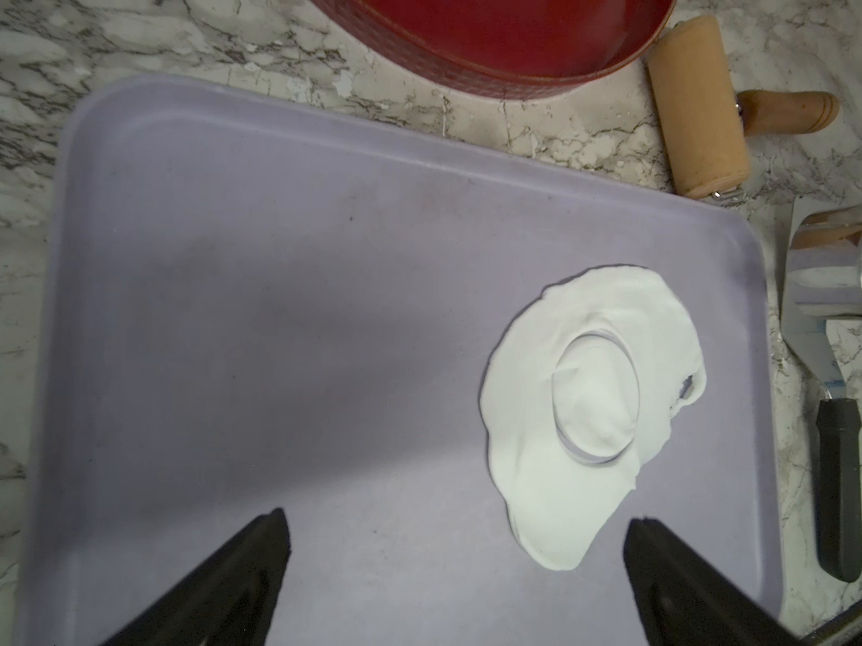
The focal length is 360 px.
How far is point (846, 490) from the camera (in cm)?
26.8
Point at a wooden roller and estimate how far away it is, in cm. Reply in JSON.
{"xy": [706, 128], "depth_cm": 22.3}
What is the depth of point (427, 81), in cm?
18.9
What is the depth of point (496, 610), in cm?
17.8
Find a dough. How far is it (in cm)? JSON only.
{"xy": [595, 371], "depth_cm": 21.0}
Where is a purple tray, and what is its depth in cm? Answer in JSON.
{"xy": [300, 261], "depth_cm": 15.8}
